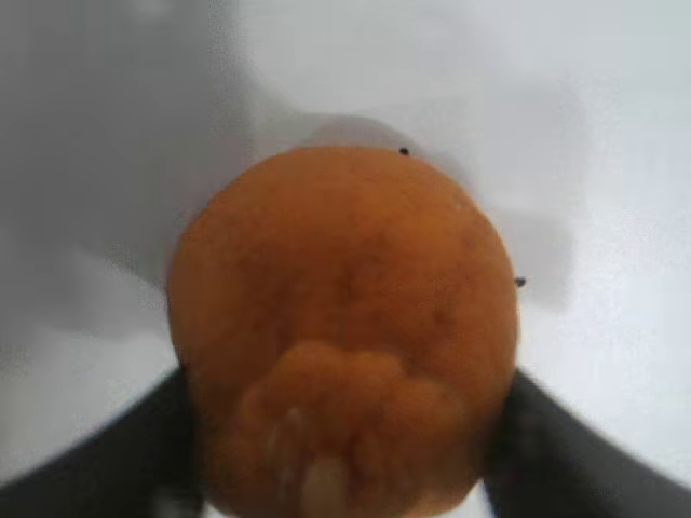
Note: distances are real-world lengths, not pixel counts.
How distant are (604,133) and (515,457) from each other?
0.080m

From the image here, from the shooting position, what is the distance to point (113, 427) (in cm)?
8.5

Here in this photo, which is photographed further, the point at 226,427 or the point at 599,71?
the point at 599,71

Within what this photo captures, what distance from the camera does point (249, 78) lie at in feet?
0.424

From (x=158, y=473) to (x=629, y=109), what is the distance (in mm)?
125

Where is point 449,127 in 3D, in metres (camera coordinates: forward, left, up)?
(0.134, -0.025, 0.028)

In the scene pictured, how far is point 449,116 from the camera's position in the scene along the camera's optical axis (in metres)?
0.133

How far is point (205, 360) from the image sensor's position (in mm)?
93

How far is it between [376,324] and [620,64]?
0.293 ft

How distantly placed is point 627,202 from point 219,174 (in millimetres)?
101

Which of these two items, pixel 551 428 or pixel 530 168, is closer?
pixel 551 428

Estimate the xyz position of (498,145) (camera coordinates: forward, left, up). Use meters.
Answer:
(0.135, -0.037, 0.024)

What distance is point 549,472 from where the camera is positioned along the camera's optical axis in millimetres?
81

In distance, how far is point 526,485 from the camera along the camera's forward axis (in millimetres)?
91

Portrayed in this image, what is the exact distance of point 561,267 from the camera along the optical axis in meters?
0.143

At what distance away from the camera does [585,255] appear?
0.466 feet

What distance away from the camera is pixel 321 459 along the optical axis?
0.080 metres

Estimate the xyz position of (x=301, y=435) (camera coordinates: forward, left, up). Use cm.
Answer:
(8.1, 0.7, -2.8)

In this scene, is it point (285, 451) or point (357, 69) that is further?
point (357, 69)

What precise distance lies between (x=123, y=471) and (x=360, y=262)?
0.148ft

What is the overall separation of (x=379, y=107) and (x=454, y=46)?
0.85 inches
